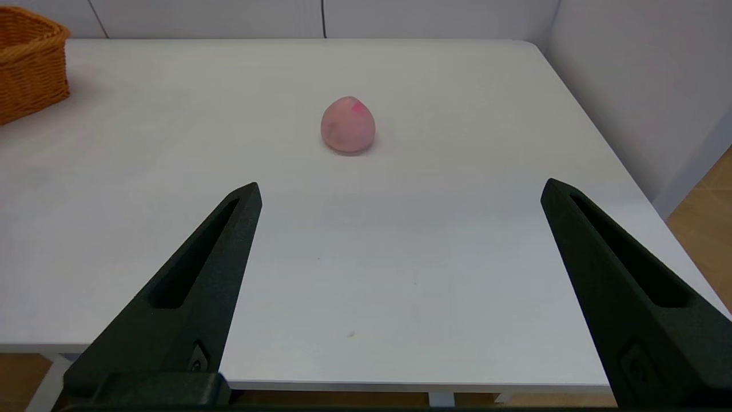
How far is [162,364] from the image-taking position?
0.208 ft

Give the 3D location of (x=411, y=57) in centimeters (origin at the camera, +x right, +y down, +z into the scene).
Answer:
(7.2, -24.3, 59.3)

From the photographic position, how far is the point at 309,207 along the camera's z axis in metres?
0.348

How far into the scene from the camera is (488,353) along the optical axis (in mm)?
247

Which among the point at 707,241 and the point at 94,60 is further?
the point at 707,241

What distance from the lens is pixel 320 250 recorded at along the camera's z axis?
1.021 feet

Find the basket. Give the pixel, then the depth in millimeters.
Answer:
[29, 63], 449 millimeters

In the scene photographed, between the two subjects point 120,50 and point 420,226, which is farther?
point 120,50

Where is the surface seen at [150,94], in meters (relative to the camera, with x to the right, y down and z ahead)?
(-0.300, -0.157, 0.507)

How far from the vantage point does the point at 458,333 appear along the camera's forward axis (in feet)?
0.847

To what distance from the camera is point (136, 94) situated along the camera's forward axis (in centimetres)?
51.0

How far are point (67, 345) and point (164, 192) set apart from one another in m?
0.156

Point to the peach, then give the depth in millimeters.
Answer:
(347, 125), 392 millimeters

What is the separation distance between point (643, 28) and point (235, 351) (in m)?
0.517

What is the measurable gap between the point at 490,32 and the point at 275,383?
645 mm

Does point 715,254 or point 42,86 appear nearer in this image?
point 42,86

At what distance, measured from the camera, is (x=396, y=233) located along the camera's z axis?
1.069 ft

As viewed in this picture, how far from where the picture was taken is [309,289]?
0.284m

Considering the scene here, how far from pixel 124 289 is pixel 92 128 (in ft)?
0.898
